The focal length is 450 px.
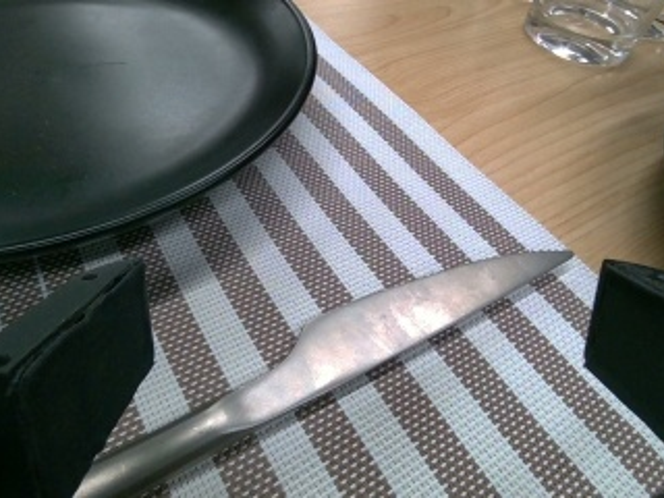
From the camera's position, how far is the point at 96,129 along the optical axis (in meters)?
0.168

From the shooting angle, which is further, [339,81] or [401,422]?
[339,81]

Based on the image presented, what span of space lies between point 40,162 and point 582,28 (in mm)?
277

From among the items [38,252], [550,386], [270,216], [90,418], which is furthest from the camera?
[270,216]

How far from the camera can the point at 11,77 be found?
18.1 centimetres

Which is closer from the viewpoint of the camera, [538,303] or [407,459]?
[407,459]

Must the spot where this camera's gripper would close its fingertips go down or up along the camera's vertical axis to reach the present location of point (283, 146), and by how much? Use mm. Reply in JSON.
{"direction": "up", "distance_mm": 49}

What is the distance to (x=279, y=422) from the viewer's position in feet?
0.380

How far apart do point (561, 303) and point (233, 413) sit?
11.0cm

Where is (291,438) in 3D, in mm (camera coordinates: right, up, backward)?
(-10, -48, -114)

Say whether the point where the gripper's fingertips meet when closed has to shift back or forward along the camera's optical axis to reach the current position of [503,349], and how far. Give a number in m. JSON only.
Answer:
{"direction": "forward", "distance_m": 0.023}

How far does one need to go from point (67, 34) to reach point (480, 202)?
0.199 meters

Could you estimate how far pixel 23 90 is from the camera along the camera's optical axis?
177mm

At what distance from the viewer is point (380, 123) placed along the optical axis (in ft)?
0.661

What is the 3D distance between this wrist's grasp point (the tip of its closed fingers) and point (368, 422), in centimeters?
3.9

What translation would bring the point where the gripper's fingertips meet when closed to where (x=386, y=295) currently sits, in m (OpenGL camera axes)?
(0.008, -0.007, -0.023)

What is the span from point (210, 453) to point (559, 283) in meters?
0.124

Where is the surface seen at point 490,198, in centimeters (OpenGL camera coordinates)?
(6.3, 2.0, -17.9)

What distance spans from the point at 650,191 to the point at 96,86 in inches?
9.42

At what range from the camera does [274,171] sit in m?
0.174

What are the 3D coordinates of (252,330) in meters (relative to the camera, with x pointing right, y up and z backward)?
(-0.023, -0.024, -0.131)

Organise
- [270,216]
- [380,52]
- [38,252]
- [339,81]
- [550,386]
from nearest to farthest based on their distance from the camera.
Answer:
[38,252]
[550,386]
[270,216]
[339,81]
[380,52]

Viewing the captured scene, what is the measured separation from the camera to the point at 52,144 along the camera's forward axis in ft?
0.527

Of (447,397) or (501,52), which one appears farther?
(501,52)

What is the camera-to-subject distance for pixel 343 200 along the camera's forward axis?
16.9 cm

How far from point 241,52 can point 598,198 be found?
0.547 feet

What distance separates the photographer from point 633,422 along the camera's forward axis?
0.416 ft
